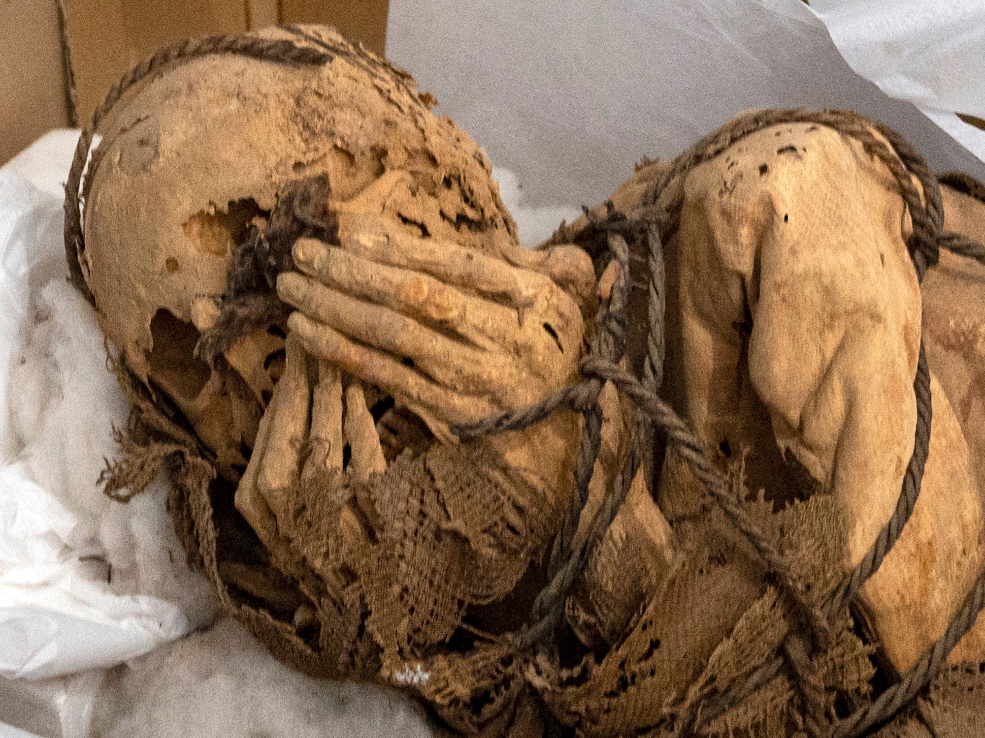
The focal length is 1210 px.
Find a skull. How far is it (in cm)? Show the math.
Location: (231, 196)
Opposite edges: (105, 329), (409, 81)
Size in the image = √((409 - 105)² + (329 - 81)²) = 392 px
Actual size ≈ 14.5 cm
Depth = focal length · actual size / size in the image = 1210 · 14.5 / 392 = 44.8 cm
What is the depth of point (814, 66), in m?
0.581
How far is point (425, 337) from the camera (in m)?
0.403
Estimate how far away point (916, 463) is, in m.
0.403
